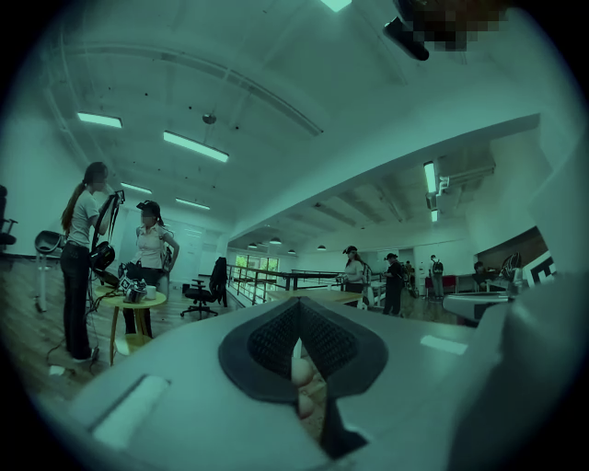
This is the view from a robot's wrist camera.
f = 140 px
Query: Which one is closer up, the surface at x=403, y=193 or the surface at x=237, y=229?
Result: The surface at x=403, y=193
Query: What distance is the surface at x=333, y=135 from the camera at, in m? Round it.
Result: Approximately 5.3 m
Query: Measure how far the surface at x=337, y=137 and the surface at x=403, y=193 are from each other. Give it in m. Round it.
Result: Approximately 8.5 m
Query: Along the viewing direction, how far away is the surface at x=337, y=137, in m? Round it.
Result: Approximately 5.1 m
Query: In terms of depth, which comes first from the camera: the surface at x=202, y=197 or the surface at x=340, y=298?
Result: The surface at x=340, y=298
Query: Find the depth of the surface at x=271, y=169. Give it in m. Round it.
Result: Approximately 9.7 m
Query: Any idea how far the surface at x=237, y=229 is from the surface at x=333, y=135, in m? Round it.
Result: Approximately 12.3 m
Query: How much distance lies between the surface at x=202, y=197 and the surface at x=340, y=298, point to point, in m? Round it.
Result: Approximately 16.8 m
